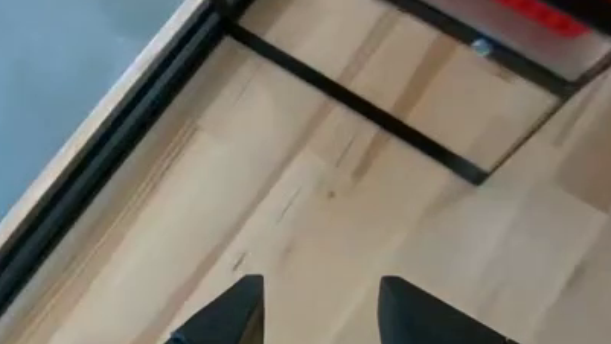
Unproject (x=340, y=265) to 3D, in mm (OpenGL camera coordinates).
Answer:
(22, -58, -304)

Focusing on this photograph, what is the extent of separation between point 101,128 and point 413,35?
0.22 meters

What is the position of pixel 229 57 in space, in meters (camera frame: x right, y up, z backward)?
(-0.054, 0.081, -0.355)

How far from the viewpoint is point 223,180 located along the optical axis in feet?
1.07

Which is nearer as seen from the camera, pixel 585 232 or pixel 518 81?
pixel 585 232

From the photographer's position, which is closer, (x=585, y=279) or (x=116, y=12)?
(x=585, y=279)

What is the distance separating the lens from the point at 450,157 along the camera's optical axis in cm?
31.9

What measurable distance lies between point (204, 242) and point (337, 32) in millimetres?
172

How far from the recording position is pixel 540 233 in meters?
0.30

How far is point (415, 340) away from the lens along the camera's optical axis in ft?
0.27

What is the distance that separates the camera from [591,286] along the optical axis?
0.29 meters

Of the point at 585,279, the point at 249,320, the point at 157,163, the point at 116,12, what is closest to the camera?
the point at 249,320

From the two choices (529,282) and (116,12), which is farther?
(116,12)

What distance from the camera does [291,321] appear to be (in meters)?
0.30

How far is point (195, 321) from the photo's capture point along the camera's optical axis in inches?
3.08

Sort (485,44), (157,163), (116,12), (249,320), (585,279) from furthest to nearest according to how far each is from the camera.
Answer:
(116,12)
(157,163)
(585,279)
(485,44)
(249,320)

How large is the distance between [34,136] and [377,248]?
50.59 inches

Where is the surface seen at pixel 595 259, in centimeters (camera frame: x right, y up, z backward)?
(17.2, -5.2, -29.5)

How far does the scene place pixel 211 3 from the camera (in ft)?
1.14

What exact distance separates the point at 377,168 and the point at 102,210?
0.18 metres

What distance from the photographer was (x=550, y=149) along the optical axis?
0.32 meters

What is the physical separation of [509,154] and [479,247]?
8.0 cm

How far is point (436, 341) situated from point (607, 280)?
270 millimetres
